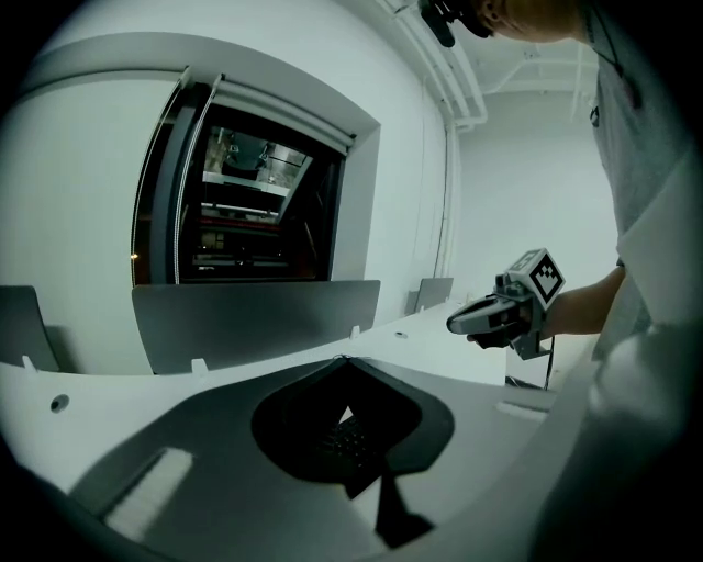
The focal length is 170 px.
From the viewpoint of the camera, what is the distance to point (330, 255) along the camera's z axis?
90.5 centimetres

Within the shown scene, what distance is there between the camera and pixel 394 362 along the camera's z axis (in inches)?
21.09

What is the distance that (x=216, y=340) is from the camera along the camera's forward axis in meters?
0.342

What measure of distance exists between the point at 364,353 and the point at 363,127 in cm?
105.8

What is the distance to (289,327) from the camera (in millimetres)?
479

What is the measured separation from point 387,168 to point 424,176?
52.8 cm

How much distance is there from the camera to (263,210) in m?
1.586

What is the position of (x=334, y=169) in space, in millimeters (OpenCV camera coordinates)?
(-73, -606, 840)

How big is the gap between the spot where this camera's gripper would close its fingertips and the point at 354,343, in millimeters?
577

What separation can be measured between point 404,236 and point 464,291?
115.2 cm

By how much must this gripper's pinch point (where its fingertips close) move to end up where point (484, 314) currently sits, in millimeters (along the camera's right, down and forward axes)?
(179, -1, 75)

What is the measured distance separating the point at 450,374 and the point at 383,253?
61.2 centimetres

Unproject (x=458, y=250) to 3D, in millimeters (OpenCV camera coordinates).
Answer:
(1199, -278, 1582)

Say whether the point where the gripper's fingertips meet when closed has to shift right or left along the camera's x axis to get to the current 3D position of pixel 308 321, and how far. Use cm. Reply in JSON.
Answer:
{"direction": "left", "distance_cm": 13.5}

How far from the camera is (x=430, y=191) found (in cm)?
114.9

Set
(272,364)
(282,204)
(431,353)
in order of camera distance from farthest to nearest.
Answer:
(282,204)
(431,353)
(272,364)

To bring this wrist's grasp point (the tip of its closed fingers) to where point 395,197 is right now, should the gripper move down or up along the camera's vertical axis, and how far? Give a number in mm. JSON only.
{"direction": "up", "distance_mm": 483}

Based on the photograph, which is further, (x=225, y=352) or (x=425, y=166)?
(x=425, y=166)

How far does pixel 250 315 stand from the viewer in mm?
393

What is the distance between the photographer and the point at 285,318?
1.514 feet

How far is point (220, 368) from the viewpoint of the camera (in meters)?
0.360

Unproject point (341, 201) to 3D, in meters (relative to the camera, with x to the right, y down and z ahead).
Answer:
(-0.035, -0.413, 0.861)

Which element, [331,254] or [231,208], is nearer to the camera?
[331,254]

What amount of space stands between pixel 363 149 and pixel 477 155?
5.312 feet

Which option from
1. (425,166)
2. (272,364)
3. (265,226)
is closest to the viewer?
(272,364)

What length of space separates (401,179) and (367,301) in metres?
0.708
